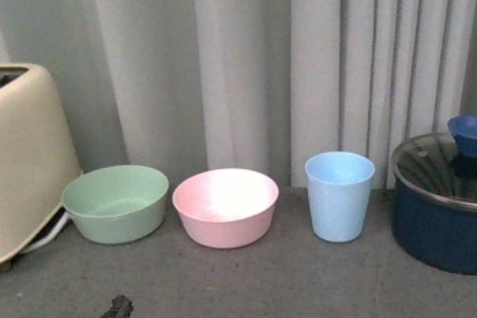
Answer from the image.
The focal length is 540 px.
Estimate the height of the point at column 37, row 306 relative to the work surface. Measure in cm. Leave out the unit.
0.0

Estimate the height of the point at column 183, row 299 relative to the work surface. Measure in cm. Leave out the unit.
0.0

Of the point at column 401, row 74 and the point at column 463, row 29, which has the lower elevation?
point at column 401, row 74

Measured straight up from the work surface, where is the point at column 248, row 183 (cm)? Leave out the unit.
3.3

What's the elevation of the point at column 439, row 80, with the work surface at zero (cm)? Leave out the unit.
14.5

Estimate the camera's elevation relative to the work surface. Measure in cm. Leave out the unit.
34.9

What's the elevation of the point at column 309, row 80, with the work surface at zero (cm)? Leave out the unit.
14.4

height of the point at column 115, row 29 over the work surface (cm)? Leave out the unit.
20.1

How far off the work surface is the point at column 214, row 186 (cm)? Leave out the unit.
3.0

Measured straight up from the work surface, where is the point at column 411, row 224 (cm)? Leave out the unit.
3.9

